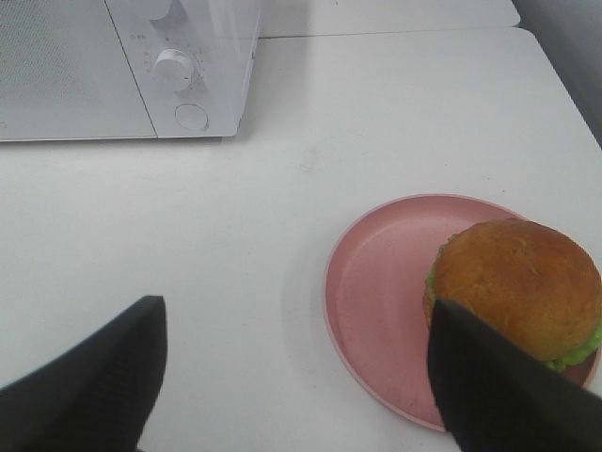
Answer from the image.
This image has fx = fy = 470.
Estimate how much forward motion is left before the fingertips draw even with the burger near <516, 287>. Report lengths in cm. Estimated 13.8 centimetres.
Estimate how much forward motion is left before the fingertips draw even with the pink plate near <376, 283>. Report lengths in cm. Estimated 24.7 centimetres.
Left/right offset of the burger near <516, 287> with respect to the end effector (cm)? Estimate: 12.8 centimetres right.
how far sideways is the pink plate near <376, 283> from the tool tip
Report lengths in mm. Something like 69 millimetres right.
